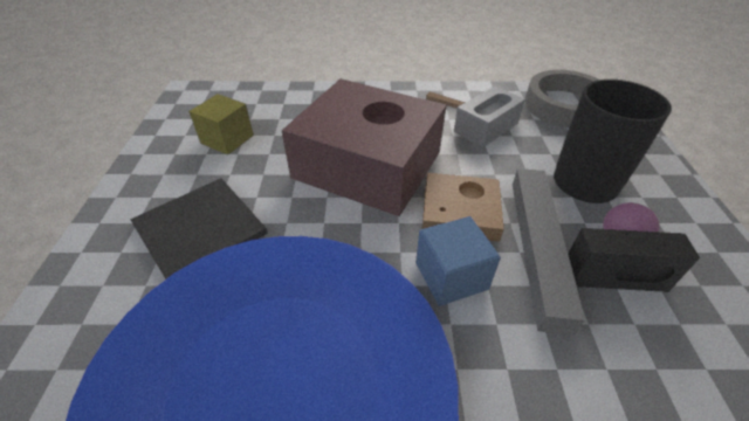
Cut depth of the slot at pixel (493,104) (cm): 1.1 cm
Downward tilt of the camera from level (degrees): 45°
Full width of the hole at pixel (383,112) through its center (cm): 4.1 cm
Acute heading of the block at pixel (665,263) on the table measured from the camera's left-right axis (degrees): 4°
